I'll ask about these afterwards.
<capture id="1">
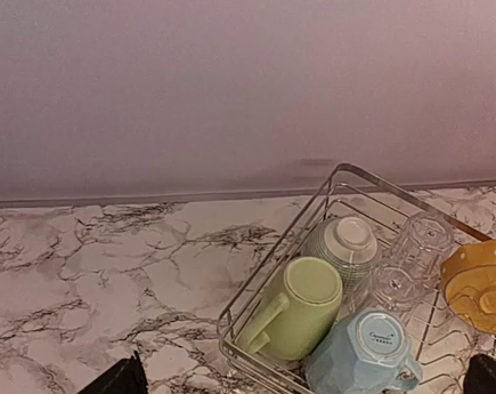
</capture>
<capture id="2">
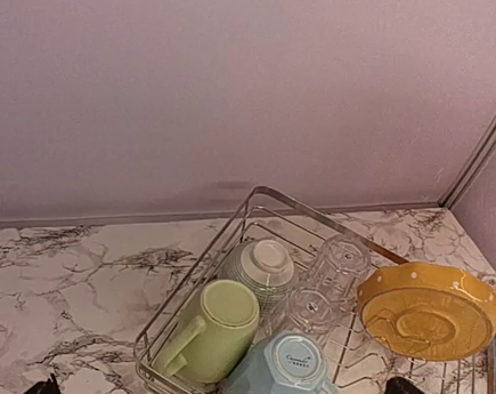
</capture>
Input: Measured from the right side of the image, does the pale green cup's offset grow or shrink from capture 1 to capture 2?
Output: grow
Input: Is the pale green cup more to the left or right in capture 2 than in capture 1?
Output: left
